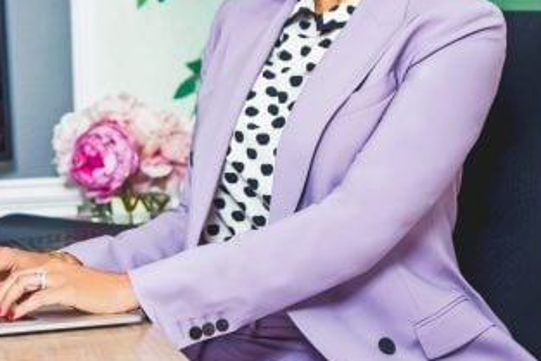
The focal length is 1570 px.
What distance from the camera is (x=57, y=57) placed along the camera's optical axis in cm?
296

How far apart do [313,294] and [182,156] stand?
2.81ft

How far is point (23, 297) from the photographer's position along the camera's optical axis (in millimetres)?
1727

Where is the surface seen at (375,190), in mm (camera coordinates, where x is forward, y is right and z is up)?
(1883, 125, -12)

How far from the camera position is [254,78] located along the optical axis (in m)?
2.14

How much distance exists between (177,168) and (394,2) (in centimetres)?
80

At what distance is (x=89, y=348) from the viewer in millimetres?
1557

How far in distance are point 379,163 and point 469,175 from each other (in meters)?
0.25

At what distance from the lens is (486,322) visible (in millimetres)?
1951

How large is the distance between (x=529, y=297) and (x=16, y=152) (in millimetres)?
1231

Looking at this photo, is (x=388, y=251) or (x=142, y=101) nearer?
(x=388, y=251)

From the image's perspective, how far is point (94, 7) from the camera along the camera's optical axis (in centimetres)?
296

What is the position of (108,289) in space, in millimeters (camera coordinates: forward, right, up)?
(1722, -178, -119)

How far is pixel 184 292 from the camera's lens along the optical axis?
69.7 inches

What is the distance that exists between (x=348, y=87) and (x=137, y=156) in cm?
79

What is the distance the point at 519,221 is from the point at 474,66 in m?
0.23

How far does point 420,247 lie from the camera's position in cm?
197

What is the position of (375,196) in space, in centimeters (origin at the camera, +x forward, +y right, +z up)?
(188, 13, -2)

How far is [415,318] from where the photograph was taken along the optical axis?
6.36ft

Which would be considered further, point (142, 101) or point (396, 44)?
point (142, 101)
